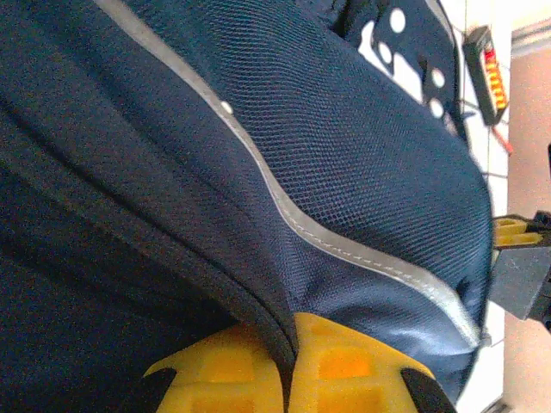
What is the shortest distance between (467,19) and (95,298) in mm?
623

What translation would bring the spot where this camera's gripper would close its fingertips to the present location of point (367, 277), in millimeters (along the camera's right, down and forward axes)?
(33, -8, 33)

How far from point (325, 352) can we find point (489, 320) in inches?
25.77

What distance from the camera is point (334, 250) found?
0.12m

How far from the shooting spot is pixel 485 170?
1.865 ft

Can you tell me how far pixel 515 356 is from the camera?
2.132 ft

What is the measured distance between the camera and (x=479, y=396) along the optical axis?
56.3cm

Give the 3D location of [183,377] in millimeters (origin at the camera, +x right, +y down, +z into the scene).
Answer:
(-16, 31, 61)

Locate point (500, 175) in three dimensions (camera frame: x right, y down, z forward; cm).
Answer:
(41.0, -5.9, 61.0)

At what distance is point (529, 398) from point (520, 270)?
61.3 centimetres

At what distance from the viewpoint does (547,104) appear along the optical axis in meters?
0.63

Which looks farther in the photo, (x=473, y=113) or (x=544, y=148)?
(x=544, y=148)

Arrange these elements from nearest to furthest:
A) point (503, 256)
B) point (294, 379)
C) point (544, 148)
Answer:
1. point (294, 379)
2. point (503, 256)
3. point (544, 148)

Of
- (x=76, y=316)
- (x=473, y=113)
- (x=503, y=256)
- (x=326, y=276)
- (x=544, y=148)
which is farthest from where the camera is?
(x=544, y=148)

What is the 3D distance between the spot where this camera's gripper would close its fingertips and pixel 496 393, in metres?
0.72

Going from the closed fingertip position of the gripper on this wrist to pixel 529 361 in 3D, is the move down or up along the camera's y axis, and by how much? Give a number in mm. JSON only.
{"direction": "down", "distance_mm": 255}

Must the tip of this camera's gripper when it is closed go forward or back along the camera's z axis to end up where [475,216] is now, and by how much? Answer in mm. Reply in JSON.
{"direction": "forward", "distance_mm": 70}

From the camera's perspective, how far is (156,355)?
9.6cm

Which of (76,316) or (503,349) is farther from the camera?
(503,349)

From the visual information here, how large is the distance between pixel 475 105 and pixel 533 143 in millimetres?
208

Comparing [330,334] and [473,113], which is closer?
[330,334]

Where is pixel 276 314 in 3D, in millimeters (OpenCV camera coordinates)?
(1, 24, 78)

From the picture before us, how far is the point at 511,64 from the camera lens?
2.216ft

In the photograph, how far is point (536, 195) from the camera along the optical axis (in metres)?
0.63

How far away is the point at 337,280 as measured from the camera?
12.3cm

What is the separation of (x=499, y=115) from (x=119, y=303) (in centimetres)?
64.6

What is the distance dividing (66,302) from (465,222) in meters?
0.16
